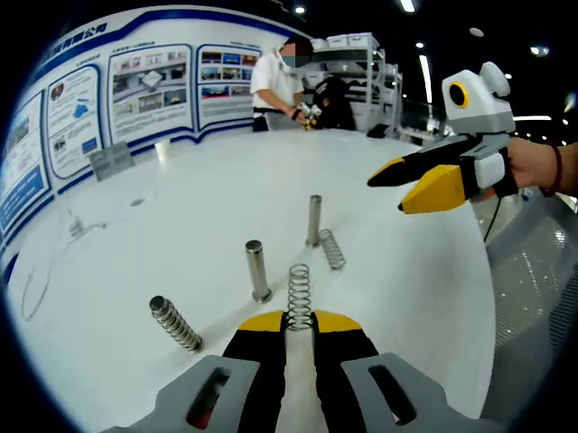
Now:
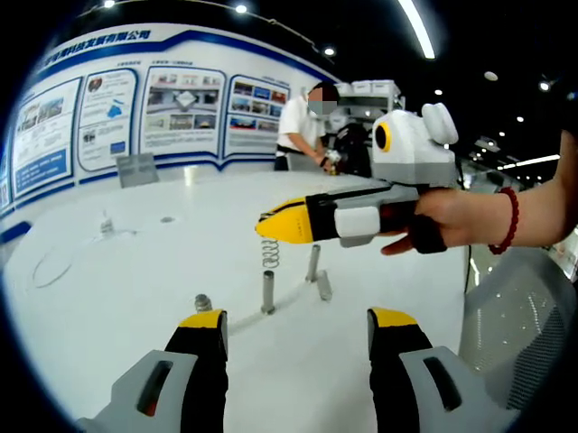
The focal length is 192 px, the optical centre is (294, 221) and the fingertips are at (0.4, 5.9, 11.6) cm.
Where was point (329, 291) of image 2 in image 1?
[340, 257]
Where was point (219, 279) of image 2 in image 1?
[203, 262]
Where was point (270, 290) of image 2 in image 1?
[260, 269]
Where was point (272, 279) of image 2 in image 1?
[260, 252]
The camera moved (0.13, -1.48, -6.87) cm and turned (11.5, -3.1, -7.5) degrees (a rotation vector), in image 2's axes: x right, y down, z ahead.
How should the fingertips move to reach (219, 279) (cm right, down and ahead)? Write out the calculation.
In image 1: (203, 262)
Lens distortion: too large to triangulate
Estimated depth: about 25.2 cm
Right of the camera: about -10.6 cm
Down from the camera: about 8.3 cm
From the fingertips = (right, down, depth) - fingertips = (-10.6, 8.3, 25.2) - (0.4, 5.9, 11.6) = (-11.0, 2.4, 13.6) cm
Between the fingers? no
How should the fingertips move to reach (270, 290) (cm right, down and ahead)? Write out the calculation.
In image 1: (260, 269)
Lens distortion: too large to triangulate
Estimated depth: about 19.4 cm
Right of the camera: about -2.5 cm
Down from the camera: about 7.4 cm
From the fingertips = (right, down, depth) - fingertips = (-2.5, 7.4, 19.4) - (0.4, 5.9, 11.6) = (-2.9, 1.5, 7.8) cm
Between the fingers? no
